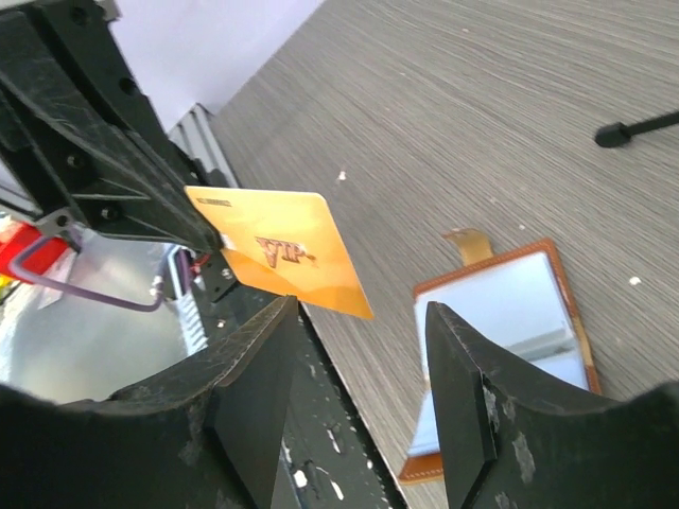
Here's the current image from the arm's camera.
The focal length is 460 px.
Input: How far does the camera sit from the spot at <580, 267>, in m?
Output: Roughly 0.275m.
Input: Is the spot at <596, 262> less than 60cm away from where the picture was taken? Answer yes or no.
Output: yes
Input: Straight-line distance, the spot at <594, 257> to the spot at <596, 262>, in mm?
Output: ~4mm
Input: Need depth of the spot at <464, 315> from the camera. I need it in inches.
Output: That's 11.7in.
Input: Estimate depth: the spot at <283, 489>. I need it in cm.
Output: The spot at <283, 489> sits about 33.3cm away.
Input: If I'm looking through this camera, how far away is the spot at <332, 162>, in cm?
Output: Approximately 47.1cm.
